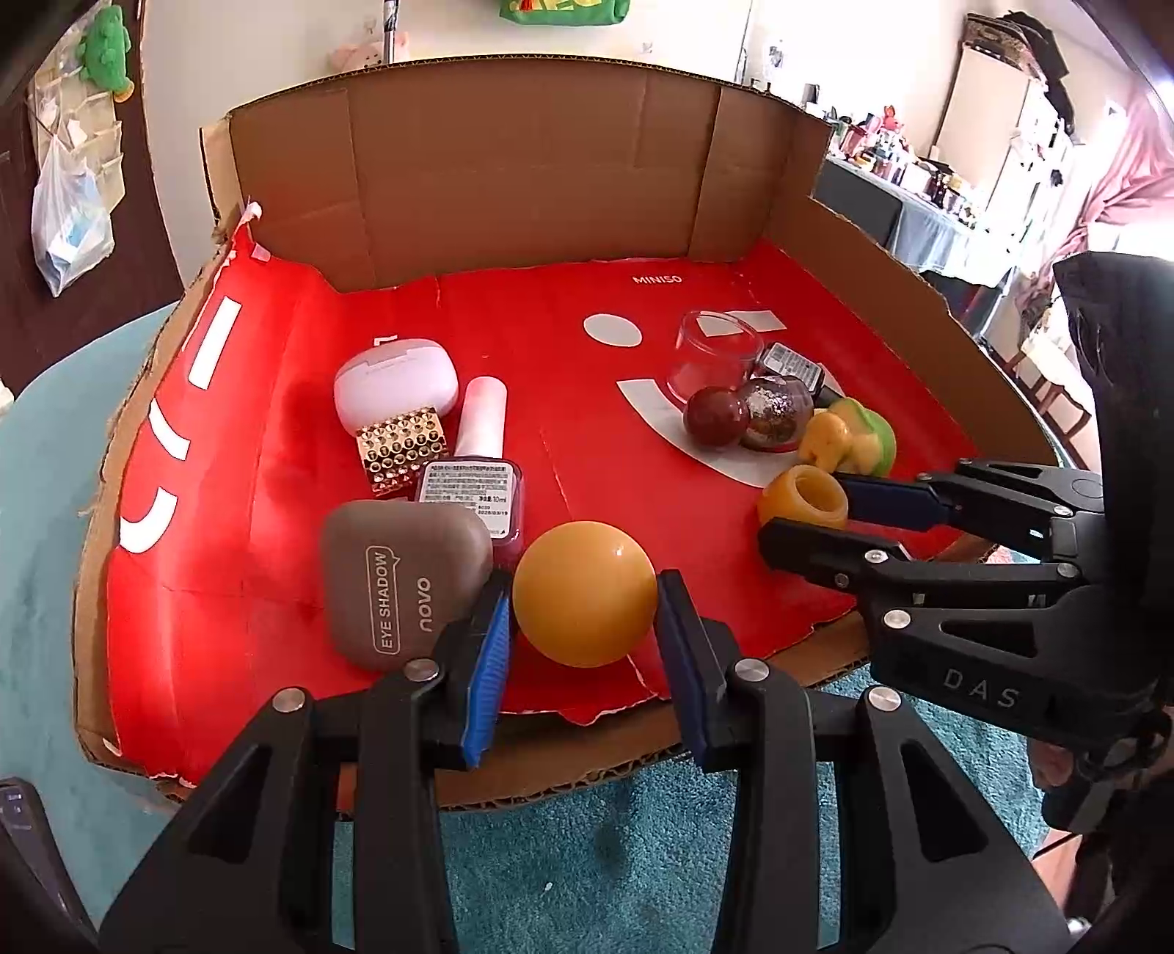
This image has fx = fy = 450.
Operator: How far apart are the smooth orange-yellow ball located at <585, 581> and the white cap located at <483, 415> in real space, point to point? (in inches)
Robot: roughly 3.2 in
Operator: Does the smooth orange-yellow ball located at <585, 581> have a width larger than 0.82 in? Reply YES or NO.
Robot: YES
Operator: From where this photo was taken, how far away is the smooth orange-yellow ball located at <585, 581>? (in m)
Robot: roughly 0.106 m
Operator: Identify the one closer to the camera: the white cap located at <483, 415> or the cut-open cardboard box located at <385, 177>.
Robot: the white cap
